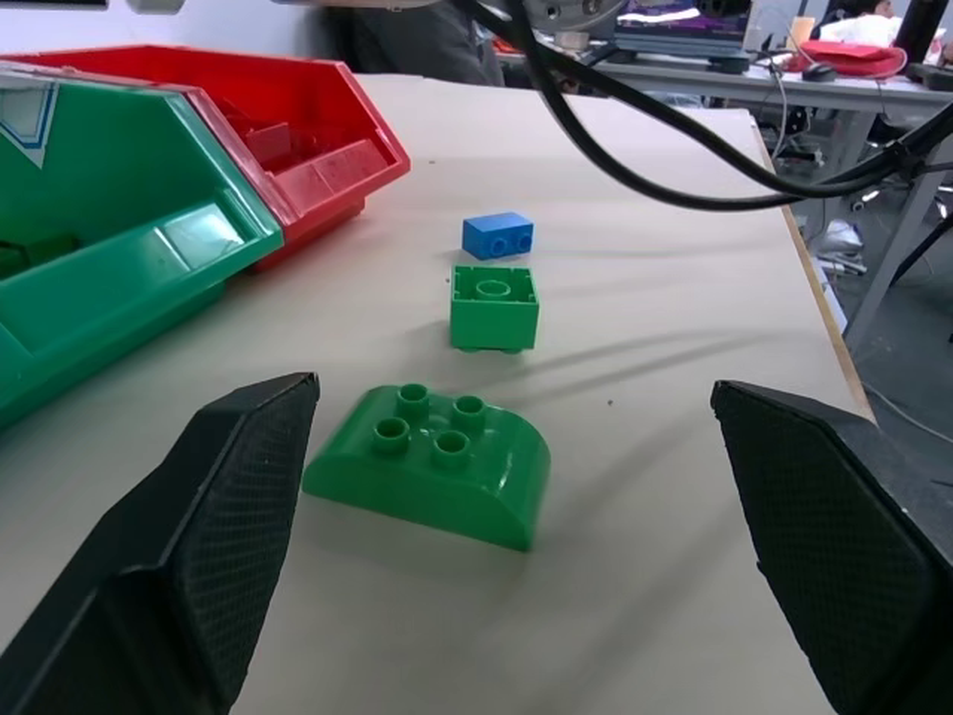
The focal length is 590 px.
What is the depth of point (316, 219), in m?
0.26
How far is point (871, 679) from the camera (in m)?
0.06
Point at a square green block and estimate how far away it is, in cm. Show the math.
Pixel: (493, 306)
Edges: (452, 306), (538, 310)
Apparent span = √((538 − 452)² + (310 − 306)²) = 86 px
True span ≈ 3.1 cm
Depth = focal length × true span ÷ apparent span = 590 × 3.1 ÷ 86 = 21.3 cm
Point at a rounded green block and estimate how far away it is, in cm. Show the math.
Pixel: (431, 465)
Edges: (336, 430), (543, 486)
Apparent span = √((543 − 336)² + (486 − 430)²) = 214 px
True span ≈ 5.7 cm
Depth = focal length × true span ÷ apparent span = 590 × 5.7 ÷ 214 = 15.7 cm
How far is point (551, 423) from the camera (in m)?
0.19
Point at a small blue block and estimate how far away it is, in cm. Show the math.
Pixel: (496, 233)
Edges: (462, 241), (532, 231)
Apparent span = √((532 − 462)² + (241 − 231)²) = 71 px
True span ≈ 3.5 cm
Depth = focal length × true span ÷ apparent span = 590 × 3.5 ÷ 71 = 29.1 cm
